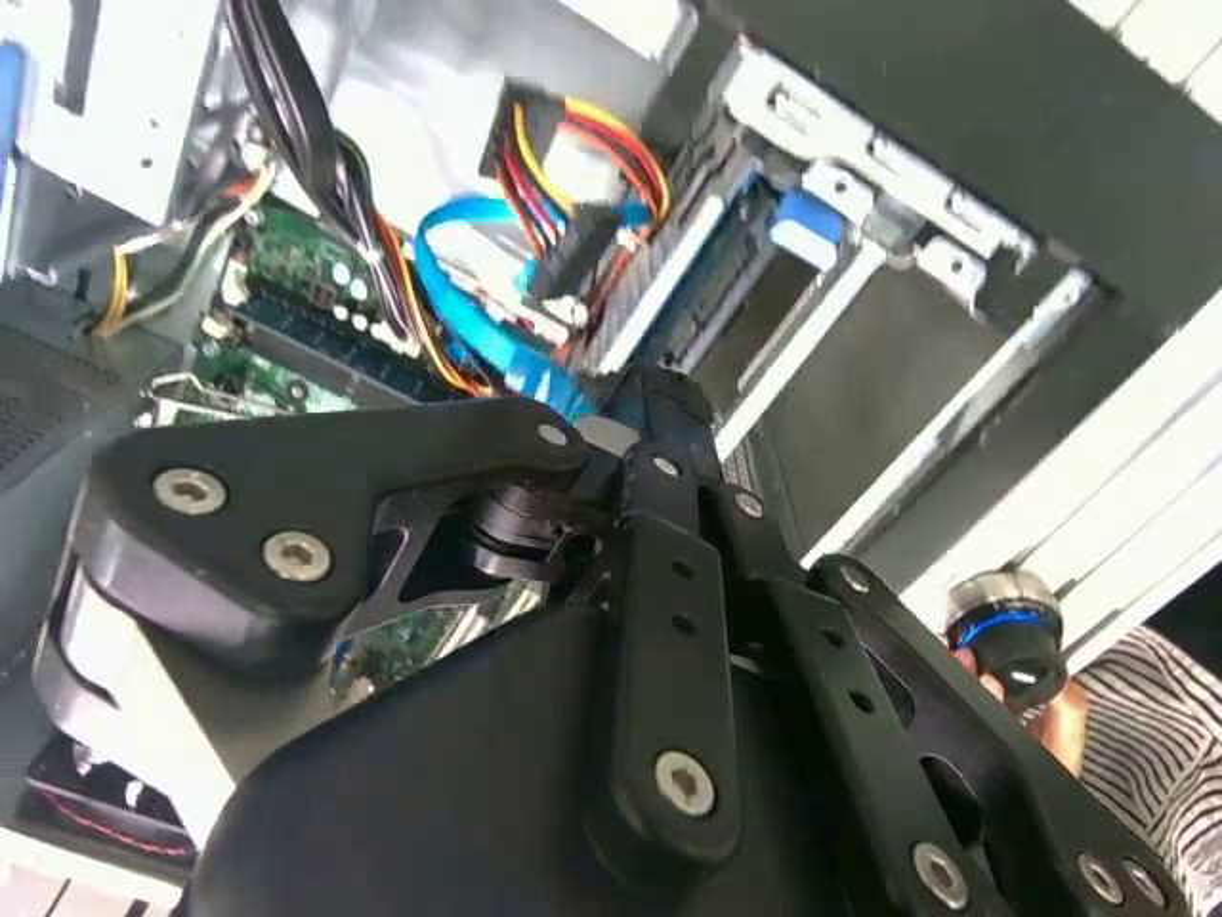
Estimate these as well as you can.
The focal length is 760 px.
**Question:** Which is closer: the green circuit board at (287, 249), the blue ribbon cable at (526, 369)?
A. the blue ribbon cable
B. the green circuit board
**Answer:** A

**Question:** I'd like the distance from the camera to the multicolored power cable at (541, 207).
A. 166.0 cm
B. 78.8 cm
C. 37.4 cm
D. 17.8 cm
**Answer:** D

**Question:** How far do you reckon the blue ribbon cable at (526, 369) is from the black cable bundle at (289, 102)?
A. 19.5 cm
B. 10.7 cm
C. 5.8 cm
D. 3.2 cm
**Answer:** B

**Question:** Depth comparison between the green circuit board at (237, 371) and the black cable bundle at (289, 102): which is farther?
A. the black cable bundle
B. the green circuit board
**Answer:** B

